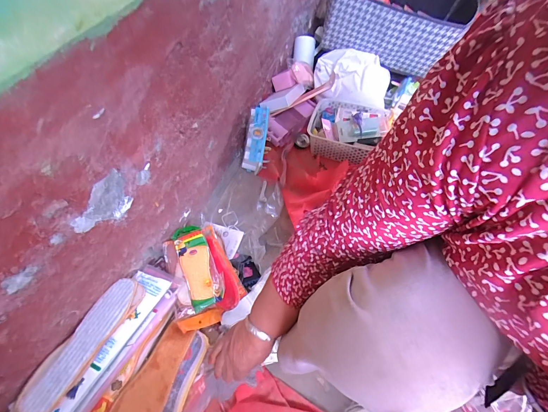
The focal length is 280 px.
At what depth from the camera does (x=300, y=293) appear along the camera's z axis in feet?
1.221

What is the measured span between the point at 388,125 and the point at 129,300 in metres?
0.850

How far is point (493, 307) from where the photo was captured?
7.52 inches

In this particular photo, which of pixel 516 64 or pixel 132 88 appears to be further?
pixel 132 88

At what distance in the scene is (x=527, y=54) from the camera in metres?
0.135

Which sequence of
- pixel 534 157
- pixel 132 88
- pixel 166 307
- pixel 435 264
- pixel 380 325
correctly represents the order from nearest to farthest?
1. pixel 534 157
2. pixel 380 325
3. pixel 435 264
4. pixel 132 88
5. pixel 166 307

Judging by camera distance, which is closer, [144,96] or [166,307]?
[144,96]

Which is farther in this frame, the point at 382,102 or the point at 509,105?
the point at 382,102

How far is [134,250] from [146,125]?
262 mm

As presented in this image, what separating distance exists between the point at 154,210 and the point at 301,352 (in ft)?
1.468

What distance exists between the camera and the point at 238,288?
640mm

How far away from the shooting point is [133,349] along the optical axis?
1.686 feet

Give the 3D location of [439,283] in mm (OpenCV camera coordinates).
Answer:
(124, 58, 208)

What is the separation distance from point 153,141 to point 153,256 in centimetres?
28.0

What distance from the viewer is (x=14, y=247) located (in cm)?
36.2

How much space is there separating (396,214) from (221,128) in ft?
2.083

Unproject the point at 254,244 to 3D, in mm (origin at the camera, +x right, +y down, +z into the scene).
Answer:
(-52, 102, 742)

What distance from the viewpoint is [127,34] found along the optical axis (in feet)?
1.351

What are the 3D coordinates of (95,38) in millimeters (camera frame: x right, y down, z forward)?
(-234, -220, 366)

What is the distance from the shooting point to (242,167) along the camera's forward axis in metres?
0.884

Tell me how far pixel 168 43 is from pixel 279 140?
469 mm

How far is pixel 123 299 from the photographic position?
52.6cm

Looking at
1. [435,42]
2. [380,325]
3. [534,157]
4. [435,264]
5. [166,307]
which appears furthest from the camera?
[435,42]
